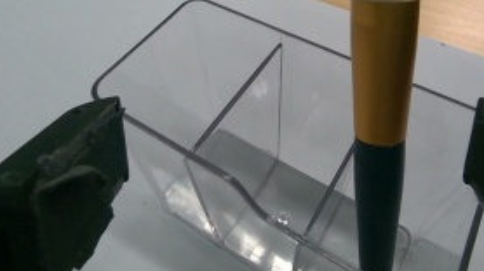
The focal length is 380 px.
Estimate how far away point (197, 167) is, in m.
0.113
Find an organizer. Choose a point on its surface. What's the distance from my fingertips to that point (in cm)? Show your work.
Where the fingertips would meet: at (288, 118), depth ≈ 11.2 cm
Organizer: at (258, 176), depth ≈ 21.5 cm
Forward = object depth - fingertip depth = 21.5 - 11.2 = 10.3 cm
Right of the fingertips ≈ -0.9 cm
Down from the fingertips ≈ 3.9 cm
Straight-line distance = √(forward² + right² + down²) = √(10.3² + (-0.9)² + 3.9²) = 11.1 cm
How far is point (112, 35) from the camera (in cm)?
29.5
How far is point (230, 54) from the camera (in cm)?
16.9
